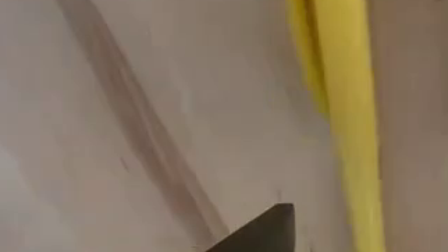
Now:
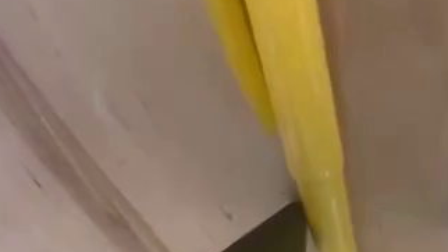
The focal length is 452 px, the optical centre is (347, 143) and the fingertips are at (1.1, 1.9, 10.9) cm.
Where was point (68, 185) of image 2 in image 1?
[150, 169]
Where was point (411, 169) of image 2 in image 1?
[431, 161]
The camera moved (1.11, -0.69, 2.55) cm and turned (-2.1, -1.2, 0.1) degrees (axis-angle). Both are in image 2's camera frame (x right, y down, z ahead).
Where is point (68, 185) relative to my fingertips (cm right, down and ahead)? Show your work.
Match in image 1: (150, 169)
Lens distortion: small
With the camera's turn undone = (150, 169) rotated by (2.1, 1.2, -0.1) degrees = (161, 153)
Disparity in x = 161 − 68 = 93 px
Pixels from centre = 161 − 347 = -186 px
Depth = (focal length × move right − pixels from centre × move ahead) ÷ disparity = (452 × 1.11 − (-186) × 2.55) ÷ 93 = (501.72 − (-474.3)) ÷ 93 = 976.02 ÷ 93 = 10.5 cm
Right of the camera = (x − centre x) × depth ÷ focal length = (68 − 347) × 10.5 ÷ 452 = -6.5 cm
Down from the camera = (y − centre y) × depth ÷ focal length = (185 − 143) × 10.5 ÷ 452 = 1.0 cm
Offset = (right, down, depth) − fingertips = (-6.5, 1.0, 10.5) − (1.1, 1.9, 10.9) = (-7.6, -0.9, -0.4) cm
Between the fingers? no
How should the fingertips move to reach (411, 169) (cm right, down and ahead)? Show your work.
Match in image 1: (431, 161)
Lens distortion: small
With the camera's turn undone = (431, 161) rotated by (2.1, 1.2, -0.1) degrees = (441, 144)
Disparity in x = 441 − 411 = 30 px
Pixels from centre = 441 − 347 = 94 px
Depth = (focal length × move right − pixels from centre × move ahead) ÷ disparity = (452 × 1.11 − 94 × 2.55) ÷ 30 = (501.72 − 239.7) ÷ 30 = 262.02 ÷ 30 = 8.7 cm
Right of the camera = (x − centre x) × depth ÷ focal length = (411 − 347) × 8.7 ÷ 452 = 1.2 cm
Down from the camera = (y − centre y) × depth ÷ focal length = (169 − 143) × 8.7 ÷ 452 = 0.5 cm
Offset = (right, down, depth) − fingertips = (1.2, 0.5, 8.7) − (1.1, 1.9, 10.9) = (0.1, -1.4, -2.2) cm
Between the fingers? no
